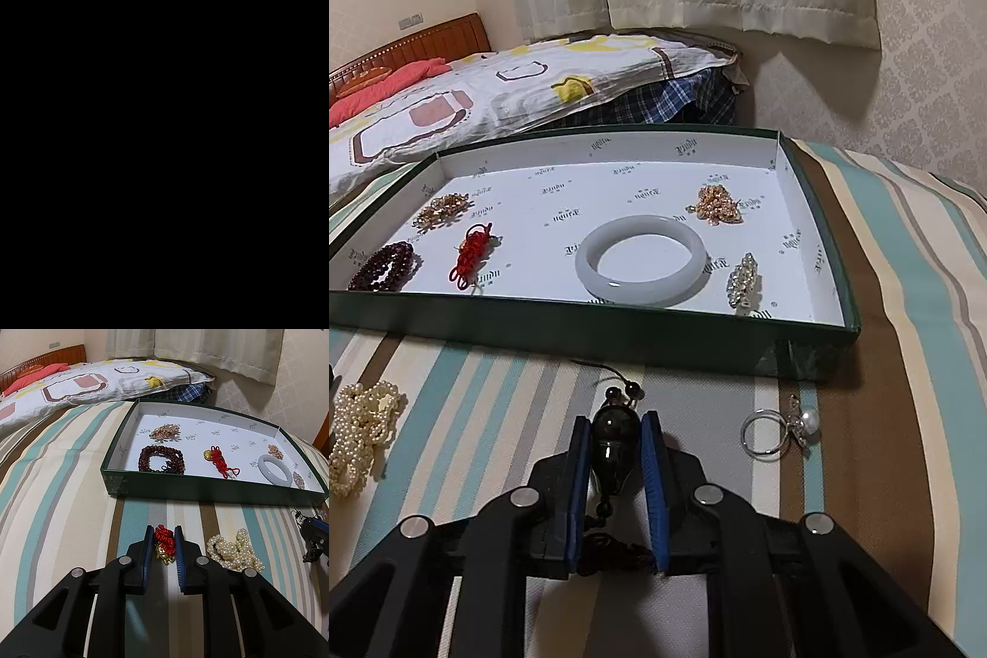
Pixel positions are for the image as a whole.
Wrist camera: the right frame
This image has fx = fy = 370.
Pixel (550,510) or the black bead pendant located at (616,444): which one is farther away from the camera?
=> Of the two, pixel (550,510) and the black bead pendant located at (616,444), the farther is the black bead pendant located at (616,444).
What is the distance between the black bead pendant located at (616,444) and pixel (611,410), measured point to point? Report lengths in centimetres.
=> The actual distance between the black bead pendant located at (616,444) and pixel (611,410) is close to 1.3 centimetres.
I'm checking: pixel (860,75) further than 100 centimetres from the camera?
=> Nope.
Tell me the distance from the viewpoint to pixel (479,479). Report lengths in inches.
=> The distance from the camera to pixel (479,479) is 4.7 inches.
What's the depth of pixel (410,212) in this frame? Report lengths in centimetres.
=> The z-distance from the camera to pixel (410,212) is 27.0 centimetres.
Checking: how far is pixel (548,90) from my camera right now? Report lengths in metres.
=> Looking through the camera, pixel (548,90) is about 0.587 metres away.
